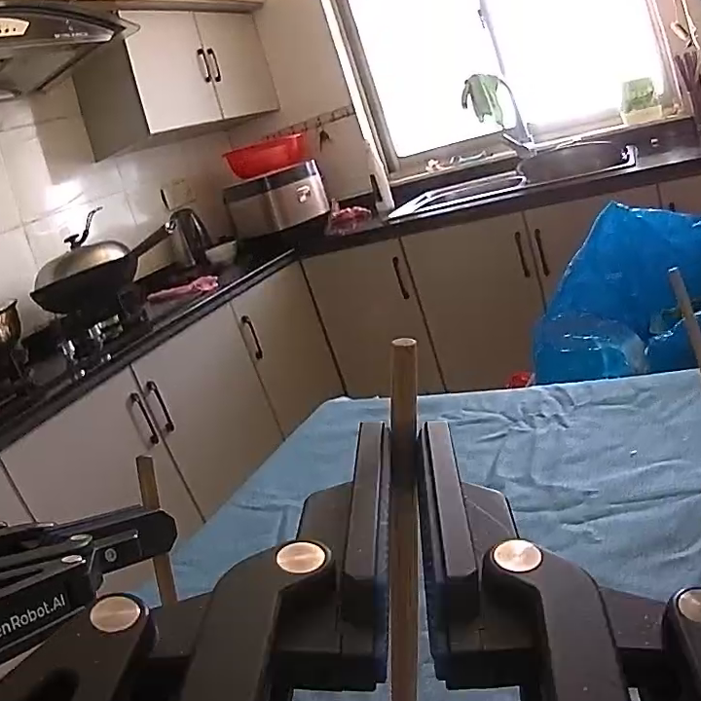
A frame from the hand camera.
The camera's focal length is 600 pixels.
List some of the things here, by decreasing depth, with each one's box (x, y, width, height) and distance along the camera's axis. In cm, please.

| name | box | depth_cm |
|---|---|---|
| silver rice cooker | [223, 160, 107, 80] | 179.6 |
| kitchen sink | [390, 171, 138, 48] | 179.4 |
| kitchen sink | [519, 139, 118, 45] | 160.6 |
| metal cooking pot | [31, 208, 147, 106] | 133.7 |

